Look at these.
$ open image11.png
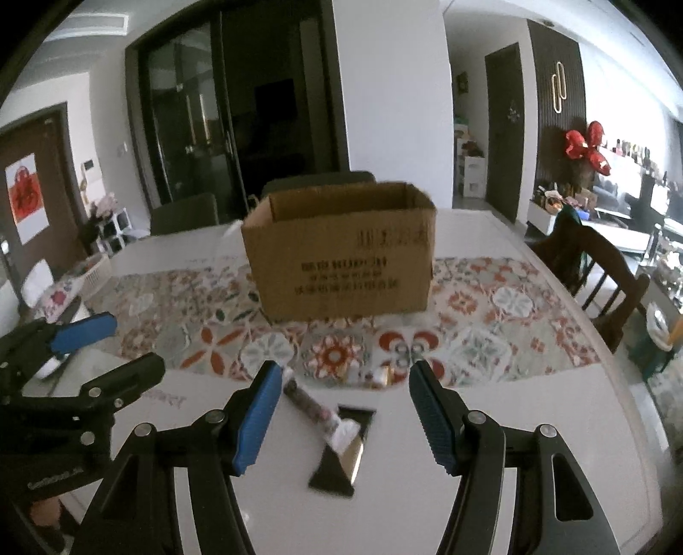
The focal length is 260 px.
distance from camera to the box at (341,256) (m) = 0.308
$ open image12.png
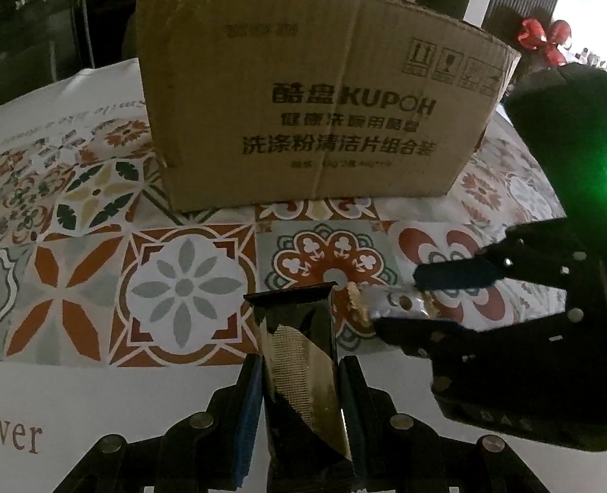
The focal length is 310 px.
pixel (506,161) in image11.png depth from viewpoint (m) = 2.378
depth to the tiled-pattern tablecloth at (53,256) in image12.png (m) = 0.172
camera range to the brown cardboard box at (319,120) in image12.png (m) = 0.170
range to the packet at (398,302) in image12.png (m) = 0.174
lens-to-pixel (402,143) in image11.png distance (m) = 1.252
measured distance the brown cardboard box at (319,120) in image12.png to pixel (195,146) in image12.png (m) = 0.072
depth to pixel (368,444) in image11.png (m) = 0.220
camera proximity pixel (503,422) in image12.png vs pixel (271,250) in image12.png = pixel (503,422) in image12.png
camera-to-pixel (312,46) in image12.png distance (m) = 0.131
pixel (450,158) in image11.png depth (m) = 1.270
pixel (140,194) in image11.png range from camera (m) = 1.480
